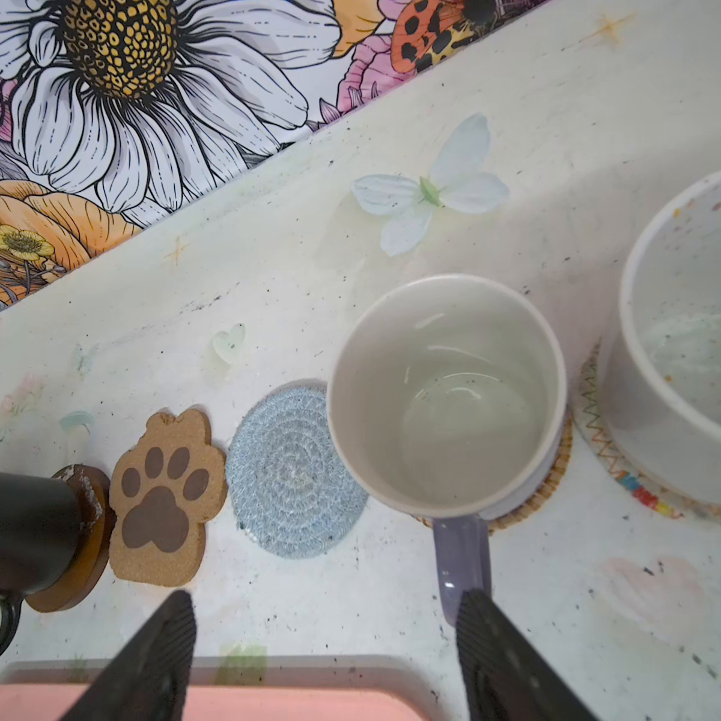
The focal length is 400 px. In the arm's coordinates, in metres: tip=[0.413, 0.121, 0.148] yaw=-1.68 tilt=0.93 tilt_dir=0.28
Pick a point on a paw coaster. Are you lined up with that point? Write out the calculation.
Paw coaster: pixel (170, 489)
Spot straight below the gripper: (449, 574)
Offset right in the image ≈ -0.197 m
Offset up in the image ≈ 0.049 m
Image right, in the arm's axes = (cos(yaw), sin(yaw)) = (cos(-1.68), sin(-1.68)) = (-0.109, -0.994)
Image up, in the arm's axes = (-sin(yaw), cos(yaw)) = (0.994, -0.109)
Move = offset right · image right + offset up · image up = -0.197 · (-0.109, -0.994) + 0.049 · (0.994, -0.109) = (0.070, 0.190) m
Target = tip + move = (0.413, 0.121) + (0.070, 0.190) = (0.483, 0.311) m
Length of the move = √(0.070² + 0.190²) = 0.202 m
Lined up (within 0.02 m)? 0.202 ≥ 0.02, so no
